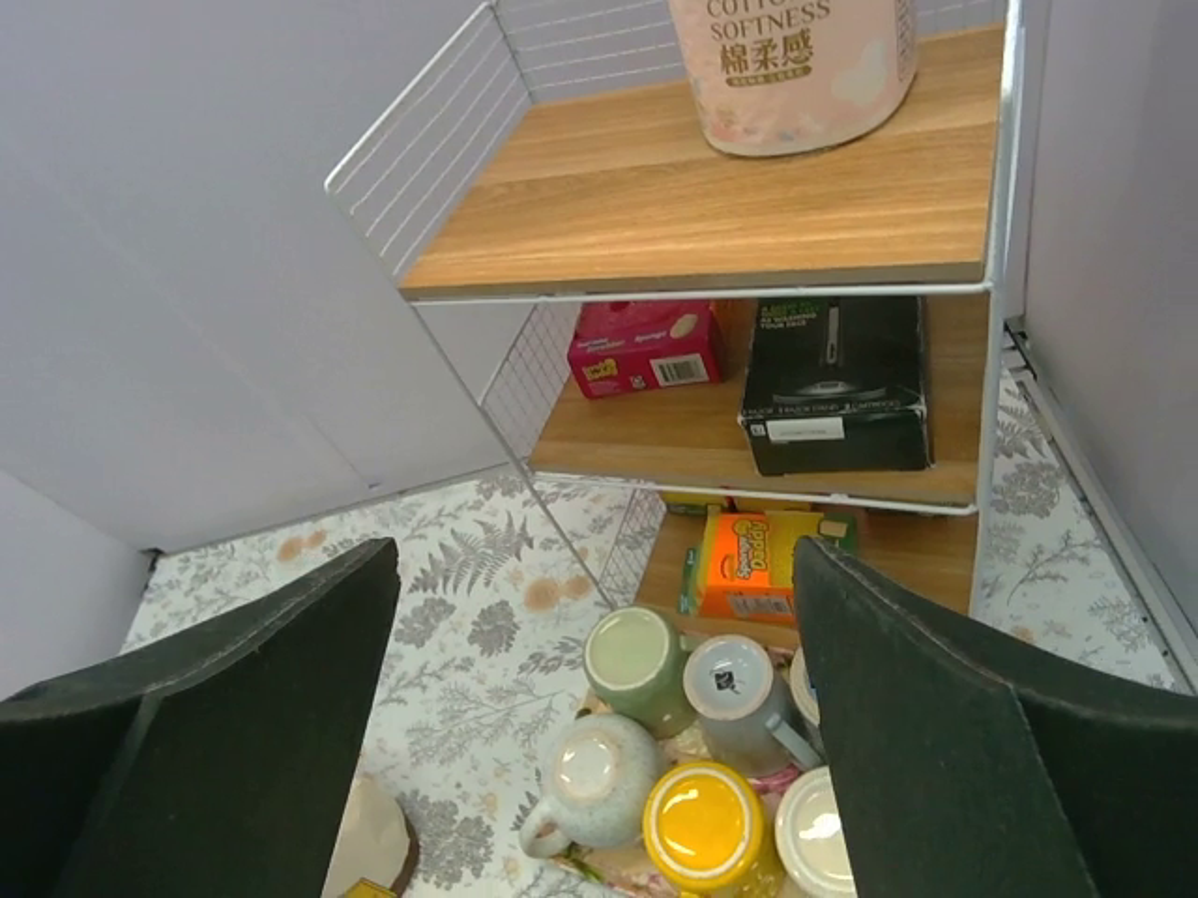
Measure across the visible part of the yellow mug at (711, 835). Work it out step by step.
True size ≈ 8.1 cm
Edge pixels: (650, 852), (767, 820)
Size in pixels = √((767 - 650)² + (852 - 820)²) = 121 px
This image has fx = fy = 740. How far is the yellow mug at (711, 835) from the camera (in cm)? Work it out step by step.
Distance = focal length × true size / size in pixels = 740 × 8.1 / 121 = 49.5 cm
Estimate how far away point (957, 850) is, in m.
0.080
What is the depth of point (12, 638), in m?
0.875
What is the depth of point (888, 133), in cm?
33.6
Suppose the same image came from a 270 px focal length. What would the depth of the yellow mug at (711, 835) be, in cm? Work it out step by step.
Distance = focal length × true size / size in pixels = 270 × 8.1 / 121 = 18.1 cm
